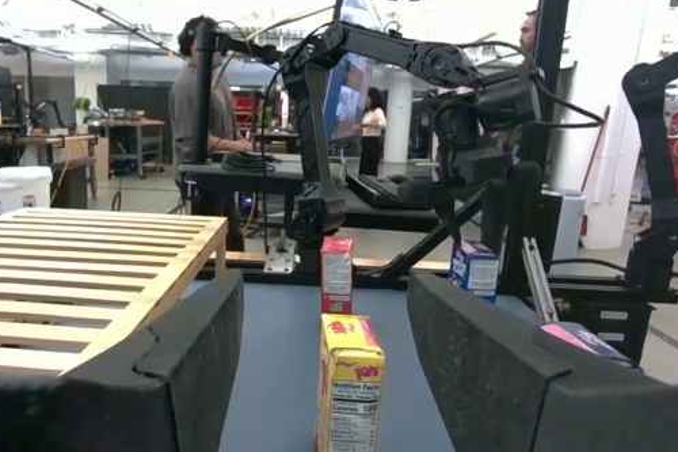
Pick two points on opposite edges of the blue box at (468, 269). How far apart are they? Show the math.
Actual span ~ 6.4 cm
Endpoints: (450, 268), (497, 273)
Span in pixels = sqrt((497 - 450)**2 + (273 - 268)**2) = 47 px
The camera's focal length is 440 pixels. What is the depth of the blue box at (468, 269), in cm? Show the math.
Depth = focal length * actual span / span in pixels = 440 * 6.4 / 47 = 59.9 cm
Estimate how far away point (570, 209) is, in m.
1.558
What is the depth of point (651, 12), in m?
3.670
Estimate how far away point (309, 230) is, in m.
0.762
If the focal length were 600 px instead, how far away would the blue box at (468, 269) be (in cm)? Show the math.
Depth = focal length * actual span / span in pixels = 600 * 6.4 / 47 = 81.7 cm
